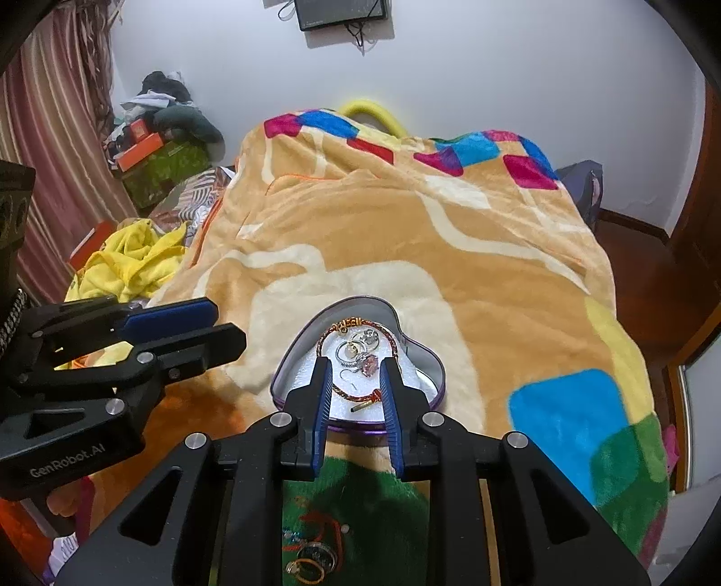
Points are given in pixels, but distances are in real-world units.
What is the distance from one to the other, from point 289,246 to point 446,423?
0.24 m

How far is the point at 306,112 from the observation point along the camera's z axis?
578 millimetres

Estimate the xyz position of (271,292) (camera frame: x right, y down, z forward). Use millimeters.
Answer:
(-73, -5, 247)

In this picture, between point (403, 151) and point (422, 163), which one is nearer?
point (422, 163)

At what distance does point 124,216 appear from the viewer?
1.30 metres

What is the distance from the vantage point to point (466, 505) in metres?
0.04

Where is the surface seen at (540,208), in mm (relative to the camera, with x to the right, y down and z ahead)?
(354, -168, 413)

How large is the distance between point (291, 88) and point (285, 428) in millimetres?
1538

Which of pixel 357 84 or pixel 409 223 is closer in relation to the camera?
pixel 409 223

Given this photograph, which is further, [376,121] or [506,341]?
[376,121]

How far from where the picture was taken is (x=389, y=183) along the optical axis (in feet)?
1.00

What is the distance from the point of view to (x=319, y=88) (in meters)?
1.08

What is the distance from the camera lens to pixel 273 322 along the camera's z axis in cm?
22.6

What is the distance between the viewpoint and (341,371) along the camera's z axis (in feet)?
0.56

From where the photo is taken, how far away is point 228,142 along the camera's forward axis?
1.41 meters

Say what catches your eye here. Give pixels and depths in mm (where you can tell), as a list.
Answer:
- blanket [450, 252]: 239 mm
- heart-shaped tin [421, 350]: 161 mm
- rings [356, 350]
- red bracelet [362, 400]

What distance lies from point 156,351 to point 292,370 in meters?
0.09

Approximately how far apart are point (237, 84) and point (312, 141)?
3.899 ft
